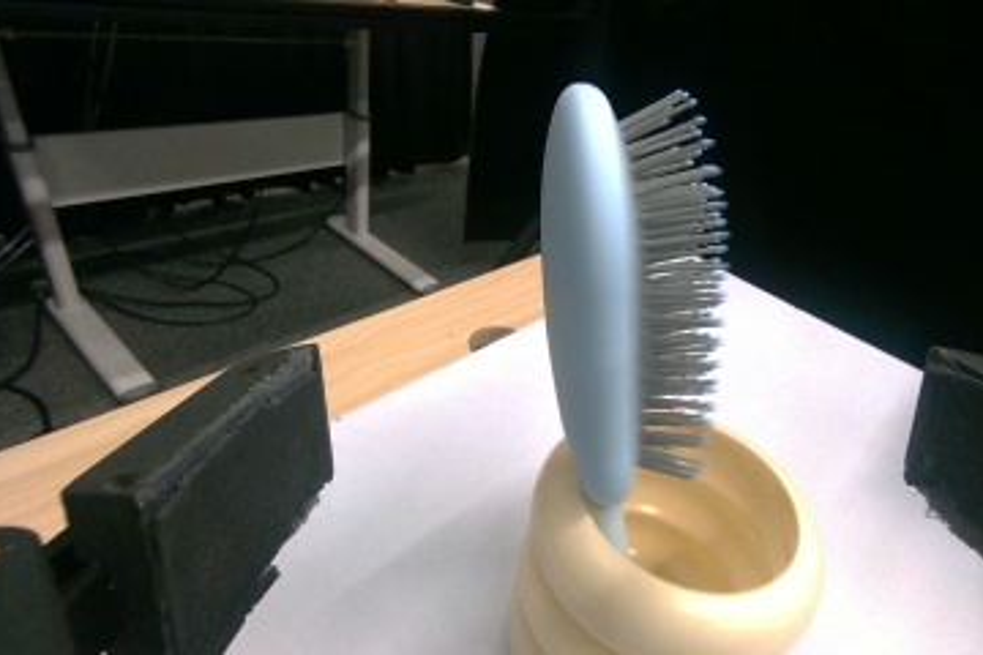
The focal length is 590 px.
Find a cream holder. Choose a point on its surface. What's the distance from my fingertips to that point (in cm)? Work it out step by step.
Where the fingertips would meet: at (615, 366), depth ≈ 11.4 cm
Cream holder: at (752, 528), depth ≈ 23.8 cm
Ahead = object depth - fingertip depth = 23.8 - 11.4 = 12.4 cm
Right of the fingertips ≈ 6.6 cm
Down from the fingertips ≈ 7.3 cm
Total distance = √(ahead² + right² + down²) = √(12.4² + 6.6² + 7.3²) = 15.8 cm
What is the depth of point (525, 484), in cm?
32.3
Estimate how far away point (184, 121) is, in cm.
138.1
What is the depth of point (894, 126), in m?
0.706
